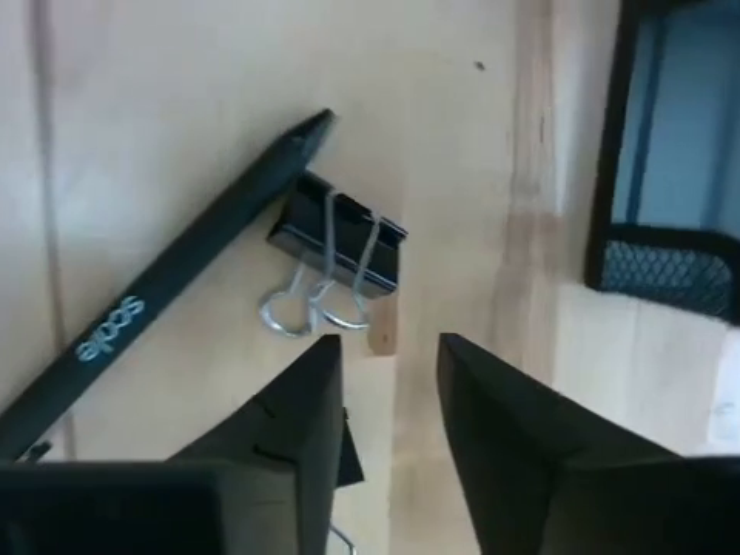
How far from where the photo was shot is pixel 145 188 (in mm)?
115

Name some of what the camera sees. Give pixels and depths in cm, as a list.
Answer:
- black binder clip (341, 252): 12.8 cm
- dark marker (178, 262): 11.6 cm

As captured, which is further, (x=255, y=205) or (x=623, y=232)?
(x=623, y=232)

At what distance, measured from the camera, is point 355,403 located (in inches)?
5.67

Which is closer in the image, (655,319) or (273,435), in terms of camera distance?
(273,435)

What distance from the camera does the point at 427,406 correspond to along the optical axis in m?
0.152

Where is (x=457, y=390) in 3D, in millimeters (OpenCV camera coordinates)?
(16, 21, 94)

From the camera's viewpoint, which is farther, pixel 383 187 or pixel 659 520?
pixel 383 187

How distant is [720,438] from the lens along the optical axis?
7.78 inches

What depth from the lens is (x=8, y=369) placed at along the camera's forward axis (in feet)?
0.369

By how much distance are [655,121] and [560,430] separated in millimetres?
131

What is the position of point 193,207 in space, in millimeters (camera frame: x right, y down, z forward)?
(-43, -17, 120)

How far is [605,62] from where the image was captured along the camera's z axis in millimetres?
149

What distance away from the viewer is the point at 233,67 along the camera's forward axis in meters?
0.115

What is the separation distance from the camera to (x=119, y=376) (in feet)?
0.398

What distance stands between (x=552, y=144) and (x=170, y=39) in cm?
10.6

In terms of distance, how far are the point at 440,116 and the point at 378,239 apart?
3.6 cm

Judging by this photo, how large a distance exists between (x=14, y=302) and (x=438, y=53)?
0.391 ft
